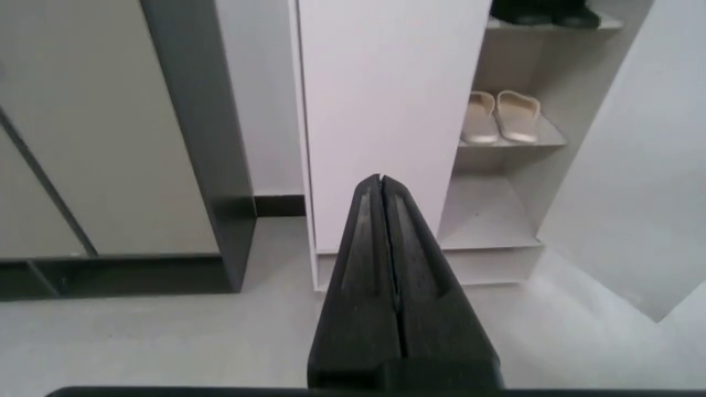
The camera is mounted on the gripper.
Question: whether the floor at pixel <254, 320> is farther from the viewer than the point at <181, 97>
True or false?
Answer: true

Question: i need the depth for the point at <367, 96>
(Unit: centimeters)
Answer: 46.8 cm

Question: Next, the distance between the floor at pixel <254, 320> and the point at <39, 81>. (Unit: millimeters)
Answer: 484 mm

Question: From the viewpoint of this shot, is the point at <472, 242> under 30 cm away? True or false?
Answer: false

